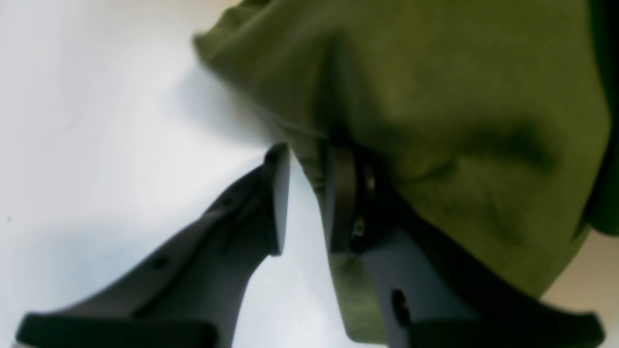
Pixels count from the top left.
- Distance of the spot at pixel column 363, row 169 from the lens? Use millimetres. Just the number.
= 88
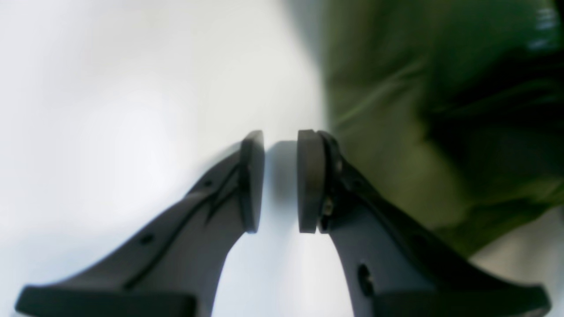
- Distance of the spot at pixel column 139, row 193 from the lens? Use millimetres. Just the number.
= 113
